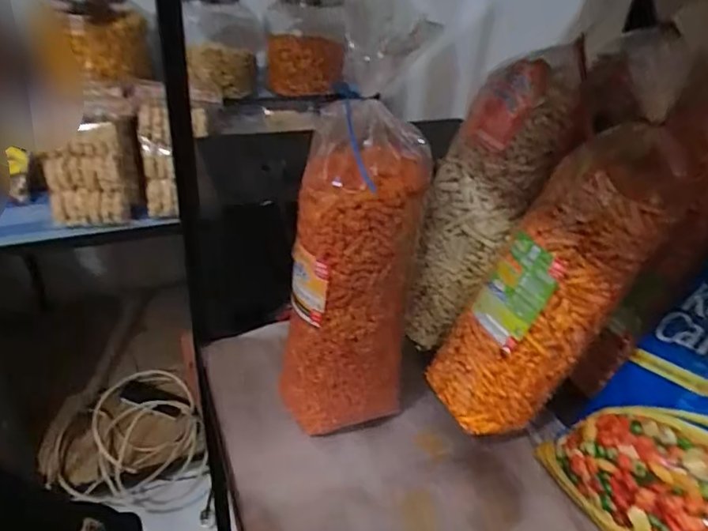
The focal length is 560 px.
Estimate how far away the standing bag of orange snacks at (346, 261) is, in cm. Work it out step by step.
Endpoints: (376, 98), (330, 433)
True span ≈ 41.0 cm
Apparent span = √((376 - 330)² + (433 - 98)²) = 338 px
Depth = focal length × true span / apparent span = 560 × 41.0 / 338 = 67.9 cm
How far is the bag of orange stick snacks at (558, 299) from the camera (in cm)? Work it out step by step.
Endpoints: (669, 131), (457, 424)
True span ≈ 42.5 cm
Apparent span = √((669 - 457)² + (424 - 131)²) = 362 px
Depth = focal length × true span / apparent span = 560 × 42.5 / 362 = 65.7 cm
